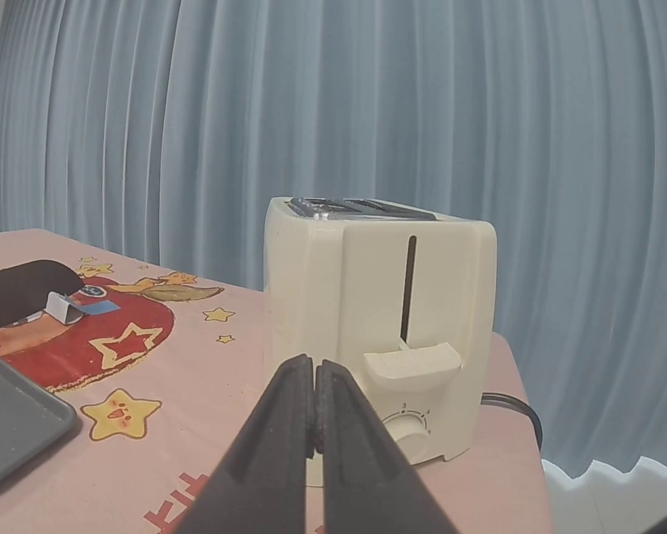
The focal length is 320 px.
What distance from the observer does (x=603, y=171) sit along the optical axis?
2.206ft

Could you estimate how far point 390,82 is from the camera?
792 millimetres

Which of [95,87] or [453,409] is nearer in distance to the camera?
[453,409]

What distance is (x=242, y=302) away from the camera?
46.0 centimetres

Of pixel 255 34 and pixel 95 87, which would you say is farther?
pixel 95 87

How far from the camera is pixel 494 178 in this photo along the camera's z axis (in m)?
0.807

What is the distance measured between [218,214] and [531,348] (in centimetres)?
110.4

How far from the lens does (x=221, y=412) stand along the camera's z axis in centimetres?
24.2

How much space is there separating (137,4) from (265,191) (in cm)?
117.8

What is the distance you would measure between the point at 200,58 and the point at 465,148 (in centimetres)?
100.5

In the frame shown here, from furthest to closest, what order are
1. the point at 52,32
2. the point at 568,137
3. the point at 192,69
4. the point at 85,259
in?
the point at 52,32 → the point at 192,69 → the point at 568,137 → the point at 85,259

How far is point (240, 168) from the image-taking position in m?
1.057

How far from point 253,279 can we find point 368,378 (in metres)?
0.978

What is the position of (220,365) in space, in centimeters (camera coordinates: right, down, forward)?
(-10.8, 9.9, 30.5)

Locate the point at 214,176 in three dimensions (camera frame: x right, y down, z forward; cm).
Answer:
(-42.4, -31.0, 105.5)

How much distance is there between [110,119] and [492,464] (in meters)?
1.725

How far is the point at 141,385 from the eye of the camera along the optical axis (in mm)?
254

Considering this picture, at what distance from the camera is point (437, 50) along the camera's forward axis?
29.12 inches

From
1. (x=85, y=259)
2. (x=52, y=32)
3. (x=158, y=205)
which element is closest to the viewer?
(x=85, y=259)

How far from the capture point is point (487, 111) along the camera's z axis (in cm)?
75.5

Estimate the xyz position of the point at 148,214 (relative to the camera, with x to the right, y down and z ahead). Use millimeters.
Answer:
(-747, -190, 1166)

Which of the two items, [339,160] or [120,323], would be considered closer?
[120,323]

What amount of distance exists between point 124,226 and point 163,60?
74.0cm
